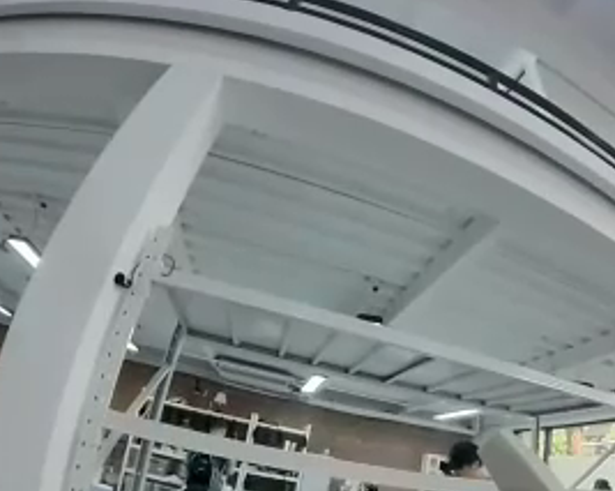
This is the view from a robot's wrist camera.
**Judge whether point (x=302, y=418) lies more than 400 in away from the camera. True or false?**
False

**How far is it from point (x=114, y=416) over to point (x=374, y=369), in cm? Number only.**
102.9

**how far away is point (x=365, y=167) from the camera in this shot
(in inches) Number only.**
75.9

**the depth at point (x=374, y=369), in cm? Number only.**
141.9

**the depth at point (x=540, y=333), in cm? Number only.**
281.2

